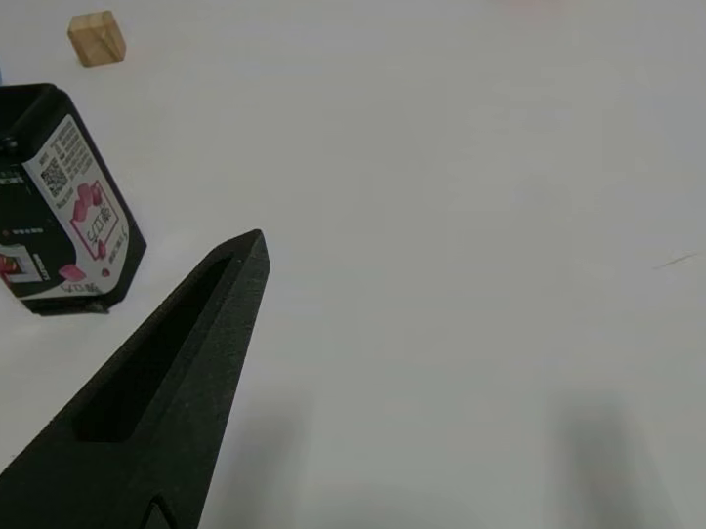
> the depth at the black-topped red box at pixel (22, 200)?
9.4 inches.
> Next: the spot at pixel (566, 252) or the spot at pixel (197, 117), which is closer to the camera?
The spot at pixel (566, 252).
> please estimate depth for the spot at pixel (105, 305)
10.9 inches.
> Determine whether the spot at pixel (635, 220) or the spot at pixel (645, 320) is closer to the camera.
The spot at pixel (645, 320).
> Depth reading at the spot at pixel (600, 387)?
8.2 inches.
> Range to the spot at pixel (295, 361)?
9.4 inches.
